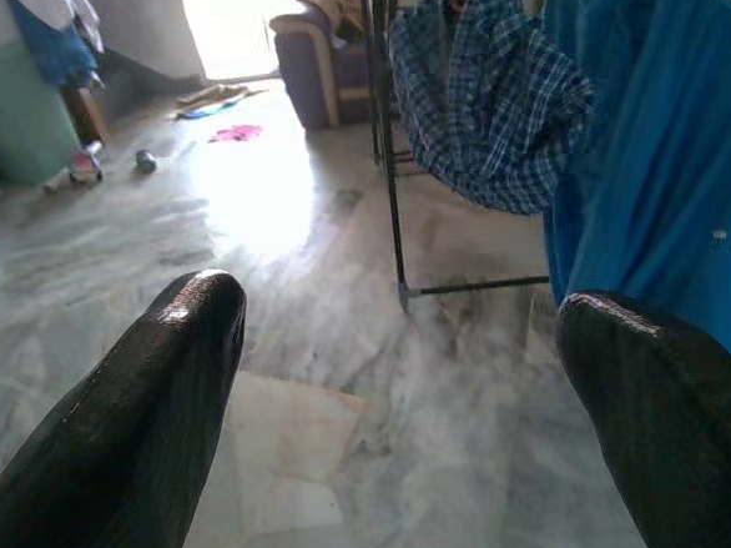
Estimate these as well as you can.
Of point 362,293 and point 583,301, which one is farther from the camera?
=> point 362,293
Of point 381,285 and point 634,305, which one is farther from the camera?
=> point 381,285
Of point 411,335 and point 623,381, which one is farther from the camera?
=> point 411,335
